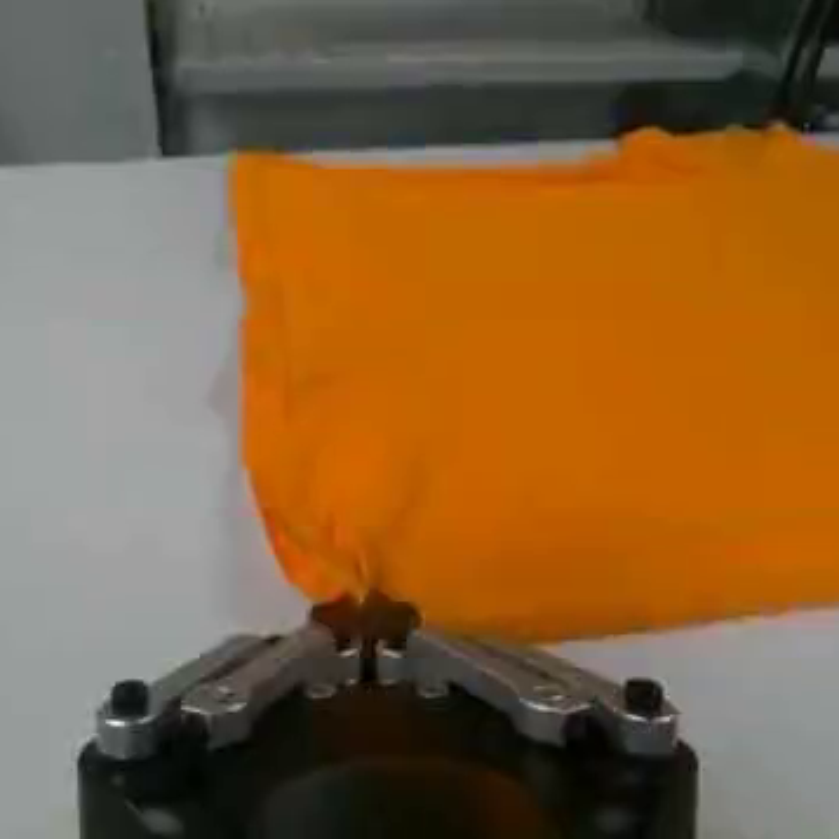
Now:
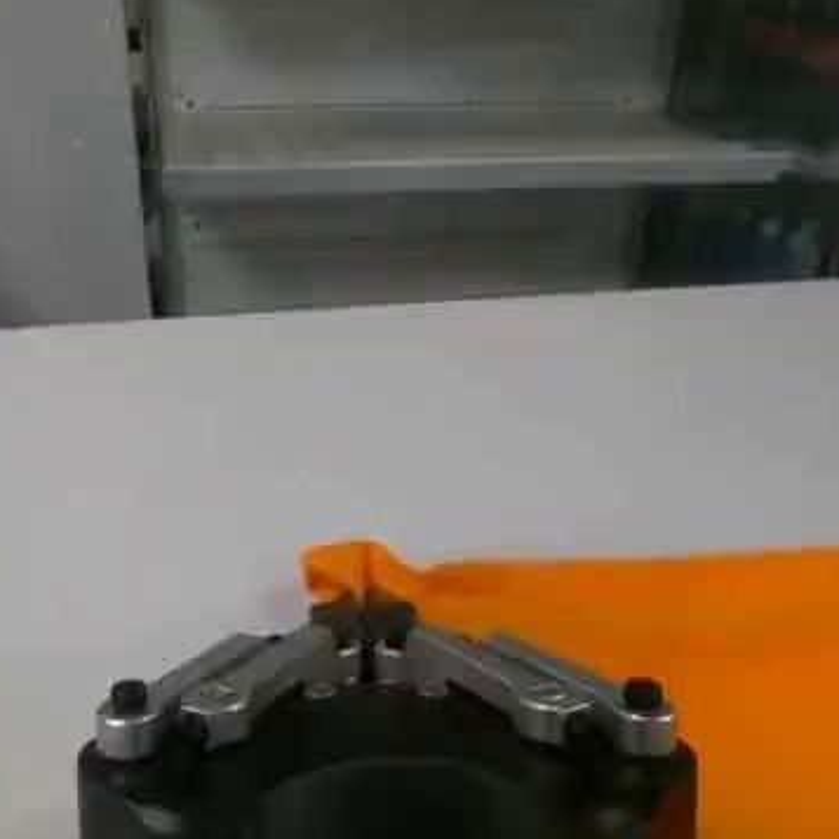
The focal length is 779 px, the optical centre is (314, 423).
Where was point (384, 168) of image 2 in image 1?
[367, 67]
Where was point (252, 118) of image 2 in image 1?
[258, 22]
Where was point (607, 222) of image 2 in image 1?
[589, 123]
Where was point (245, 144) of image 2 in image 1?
[248, 46]
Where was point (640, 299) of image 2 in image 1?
[495, 153]
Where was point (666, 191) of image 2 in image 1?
[642, 93]
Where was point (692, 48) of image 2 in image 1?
out of view
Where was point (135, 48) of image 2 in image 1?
out of view
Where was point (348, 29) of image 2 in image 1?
out of view
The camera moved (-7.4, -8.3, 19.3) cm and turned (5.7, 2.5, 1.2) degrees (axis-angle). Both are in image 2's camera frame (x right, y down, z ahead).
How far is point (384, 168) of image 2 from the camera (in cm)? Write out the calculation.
Same point in image 1: (367, 67)
Lens distortion: small
Without the rotation = (367, 67) rotated by (-5.7, -2.5, -1.2) degrees = (325, 157)
Disparity in x = 325 − 384 = -59 px
Pixels from centre = 325 − 314 = 11 px
Depth = (focal length × move right − pixels from centre × move ahead) ÷ disparity = (779 × (-7.4) − 11 × 19.3) ÷ (-59) = (-5764.6 − 212.3) ÷ (-59) = -5976.9 ÷ (-59) = 101.3 cm
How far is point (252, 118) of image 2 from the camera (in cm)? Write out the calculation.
Same point in image 1: (258, 22)
Lens distortion: small
Without the rotation = (258, 22) rotated by (-5.7, -2.5, -1.2) degrees = (220, 116)
Disparity in x = 220 − 252 = -32 px
Pixels from centre = 220 − 314 = -94 px
Depth = (focal length × move right − pixels from centre × move ahead) ÷ disparity = (779 × (-7.4) − (-94) × 19.3) ÷ (-32) = (-5764.6 − (-1814.2)) ÷ (-32) = -3950.4 ÷ (-32) = 123.5 cm
